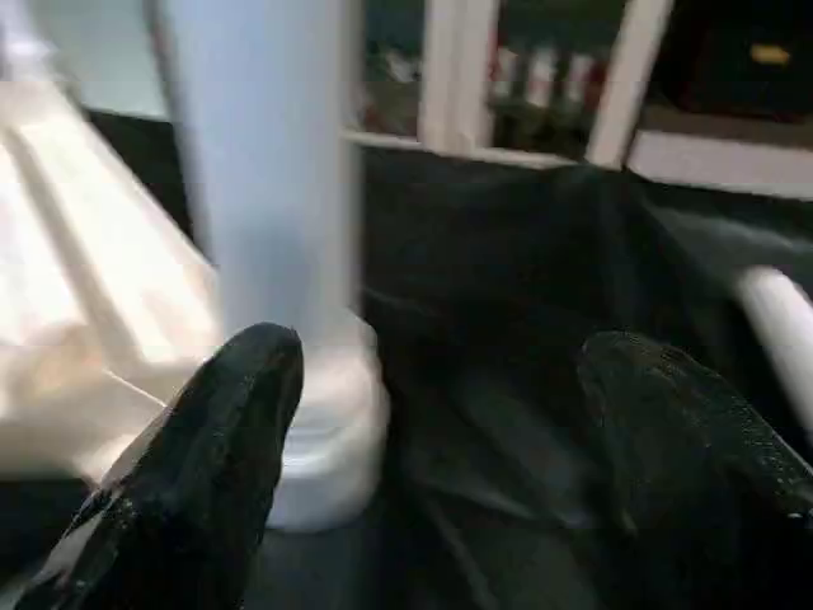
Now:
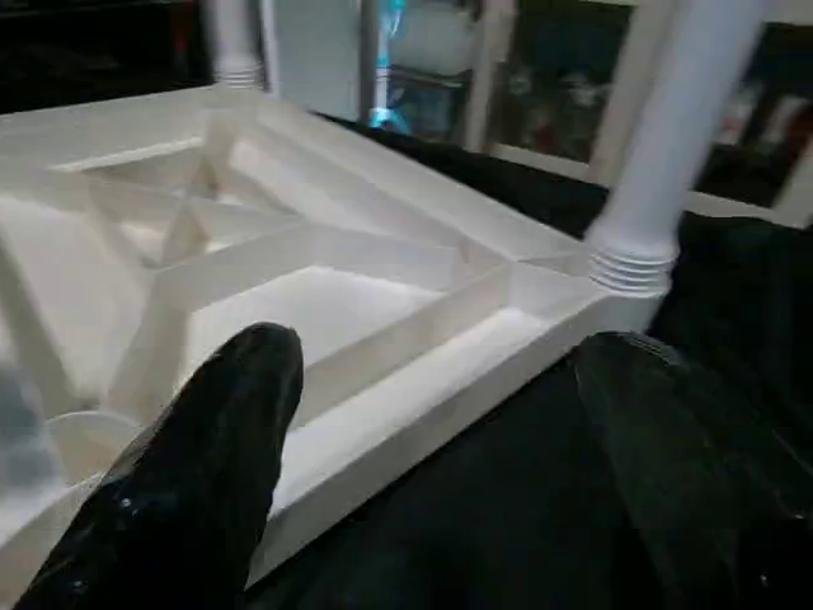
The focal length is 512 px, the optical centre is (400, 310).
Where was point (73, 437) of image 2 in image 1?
out of view
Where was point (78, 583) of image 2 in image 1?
on the gripper
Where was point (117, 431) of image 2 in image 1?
out of view
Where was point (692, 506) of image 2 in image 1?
on the gripper
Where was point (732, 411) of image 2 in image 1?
on the gripper
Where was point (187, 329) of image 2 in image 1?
out of view
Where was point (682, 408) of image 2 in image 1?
on the gripper
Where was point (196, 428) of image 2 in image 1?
on the gripper
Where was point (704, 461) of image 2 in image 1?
on the gripper
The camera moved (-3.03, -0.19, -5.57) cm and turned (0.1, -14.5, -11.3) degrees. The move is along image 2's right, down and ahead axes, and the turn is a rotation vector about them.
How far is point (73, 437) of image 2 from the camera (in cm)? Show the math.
Same point in image 1: out of view, so can't triangulate
Depth by eye ≈ 19.5 cm
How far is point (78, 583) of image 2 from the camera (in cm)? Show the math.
Same point in image 1: it moves with the camera, so can't triangulate
Depth by eye ≈ 4.8 cm
